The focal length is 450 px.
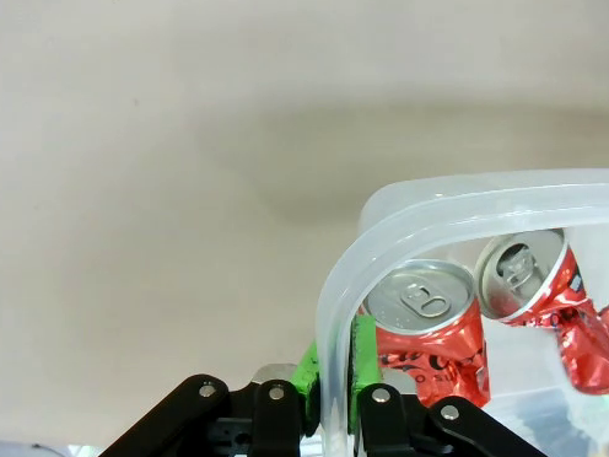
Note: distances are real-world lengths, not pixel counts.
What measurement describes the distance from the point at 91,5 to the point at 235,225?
19.9 centimetres

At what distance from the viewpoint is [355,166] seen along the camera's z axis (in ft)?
1.068

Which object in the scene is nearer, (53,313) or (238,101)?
(238,101)

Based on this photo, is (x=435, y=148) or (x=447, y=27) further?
(x=435, y=148)

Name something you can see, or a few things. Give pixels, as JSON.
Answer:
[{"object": "clear tub", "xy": [477, 198]}]

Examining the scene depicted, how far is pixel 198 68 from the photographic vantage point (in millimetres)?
291

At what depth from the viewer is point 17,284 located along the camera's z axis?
0.336 metres

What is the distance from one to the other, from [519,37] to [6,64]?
15.66 inches

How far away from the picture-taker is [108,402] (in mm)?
387

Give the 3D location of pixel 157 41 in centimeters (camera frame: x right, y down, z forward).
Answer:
(-10.3, -13.1, 28.1)

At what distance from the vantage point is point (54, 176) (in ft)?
1.007

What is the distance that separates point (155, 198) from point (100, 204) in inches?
1.80

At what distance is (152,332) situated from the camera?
1.187ft

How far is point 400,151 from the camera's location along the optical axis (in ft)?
1.065

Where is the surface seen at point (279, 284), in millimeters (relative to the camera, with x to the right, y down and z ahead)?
(-20, 45, 355)

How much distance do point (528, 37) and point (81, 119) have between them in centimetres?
34.8

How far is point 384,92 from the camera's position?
1.010 feet

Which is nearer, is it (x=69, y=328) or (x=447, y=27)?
(x=447, y=27)
